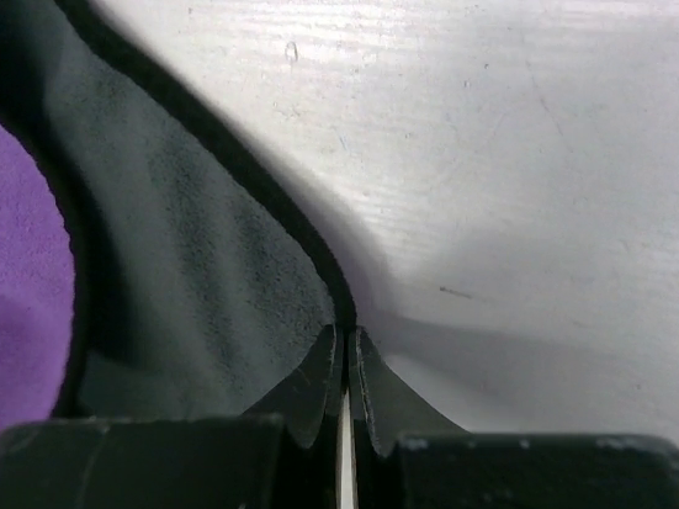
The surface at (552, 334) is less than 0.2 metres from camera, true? Yes.
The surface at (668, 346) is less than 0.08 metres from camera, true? No.
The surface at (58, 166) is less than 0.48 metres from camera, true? Yes.
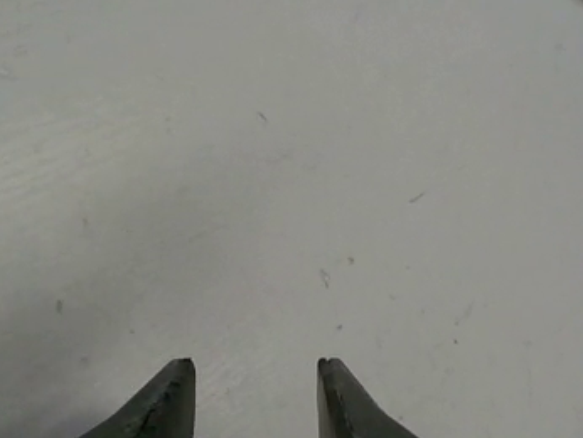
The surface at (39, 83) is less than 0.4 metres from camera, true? Yes.
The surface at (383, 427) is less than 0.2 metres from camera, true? Yes.
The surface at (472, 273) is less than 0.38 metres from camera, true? Yes.
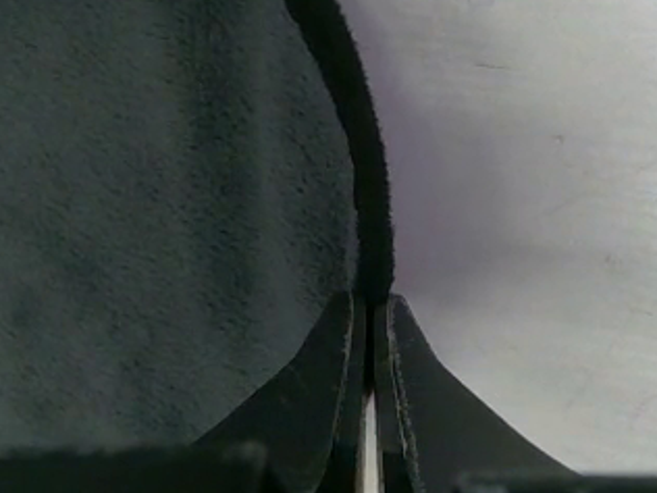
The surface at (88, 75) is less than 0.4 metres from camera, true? Yes.
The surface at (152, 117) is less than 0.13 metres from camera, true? No.
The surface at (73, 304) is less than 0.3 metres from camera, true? Yes.
